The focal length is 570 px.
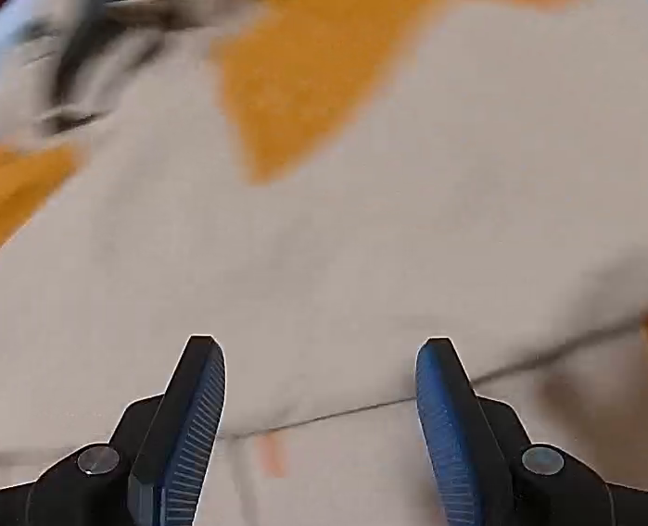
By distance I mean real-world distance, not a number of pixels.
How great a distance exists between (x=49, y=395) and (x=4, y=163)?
20.6 centimetres

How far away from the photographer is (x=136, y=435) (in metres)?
0.090

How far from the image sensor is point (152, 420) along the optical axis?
0.307 feet

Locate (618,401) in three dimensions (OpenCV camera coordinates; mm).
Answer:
(109, 54, 189)

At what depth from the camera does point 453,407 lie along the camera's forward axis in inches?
3.76

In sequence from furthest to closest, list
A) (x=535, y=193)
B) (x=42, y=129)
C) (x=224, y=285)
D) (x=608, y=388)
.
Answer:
(x=42, y=129), (x=224, y=285), (x=535, y=193), (x=608, y=388)

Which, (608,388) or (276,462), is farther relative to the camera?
(276,462)

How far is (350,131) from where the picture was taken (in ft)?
0.918

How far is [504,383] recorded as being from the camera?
21.1 cm

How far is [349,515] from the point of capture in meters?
0.218

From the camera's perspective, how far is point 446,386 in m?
0.101

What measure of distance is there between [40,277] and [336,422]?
0.711ft

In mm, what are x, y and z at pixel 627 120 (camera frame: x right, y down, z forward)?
(131, -58, 217)

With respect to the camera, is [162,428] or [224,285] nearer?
[162,428]

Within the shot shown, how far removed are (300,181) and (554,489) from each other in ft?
0.743

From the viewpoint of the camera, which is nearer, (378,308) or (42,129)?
(378,308)

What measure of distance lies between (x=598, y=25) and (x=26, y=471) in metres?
0.394

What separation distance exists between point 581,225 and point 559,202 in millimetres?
14

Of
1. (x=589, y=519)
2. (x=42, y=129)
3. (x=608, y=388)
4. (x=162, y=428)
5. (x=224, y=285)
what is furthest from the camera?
(x=42, y=129)

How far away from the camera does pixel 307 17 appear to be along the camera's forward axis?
12.33 inches

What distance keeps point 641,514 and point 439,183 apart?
196mm

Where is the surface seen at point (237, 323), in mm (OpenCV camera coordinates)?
(-41, 29, 270)

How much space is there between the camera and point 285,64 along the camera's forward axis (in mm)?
306
